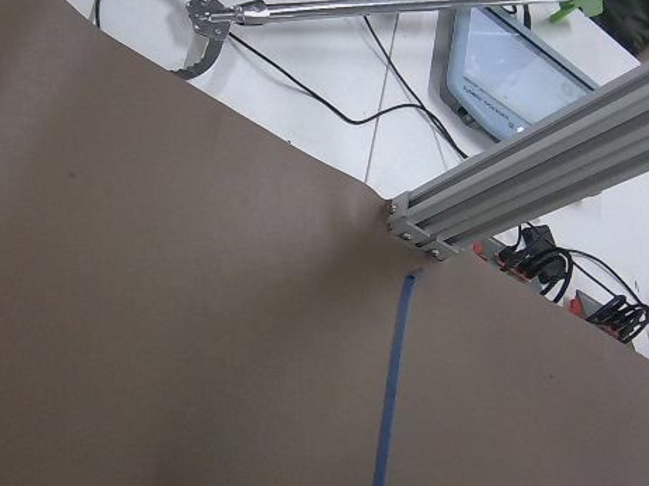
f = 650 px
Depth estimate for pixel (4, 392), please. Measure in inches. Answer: 13.8 in.
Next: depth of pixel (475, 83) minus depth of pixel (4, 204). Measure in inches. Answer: 18.7 in.
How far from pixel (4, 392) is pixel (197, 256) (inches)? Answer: 5.9 in.
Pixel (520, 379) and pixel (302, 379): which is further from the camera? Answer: Pixel (520, 379).
